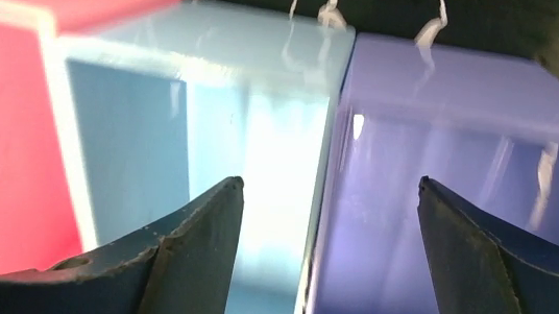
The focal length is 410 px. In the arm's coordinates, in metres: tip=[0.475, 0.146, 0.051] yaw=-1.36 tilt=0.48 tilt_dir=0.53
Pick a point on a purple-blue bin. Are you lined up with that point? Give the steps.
Purple-blue bin: at (485, 124)
Where the gripper would land: (341, 146)
Offset right in the picture: about 0.044 m
Offset up in the picture: about 0.041 m
Picture right, in the arm's axes = (cos(yaw), sin(yaw)) = (cos(-1.36), sin(-1.36)) = (0.209, -0.978)
Picture up, in the arm's axes = (-sin(yaw), cos(yaw)) = (0.978, 0.209)
Move = offset right * picture right + offset up * picture up = 0.044 * (0.209, -0.978) + 0.041 * (0.978, 0.209) = (0.049, -0.034) m
Target = tip + move = (0.475, 0.146) + (0.049, -0.034) = (0.524, 0.112) m
Length of the move = sqrt(0.049^2 + (-0.034)^2) = 0.060 m
Lined up (within 0.02 m)? 0.060 >= 0.02, so no
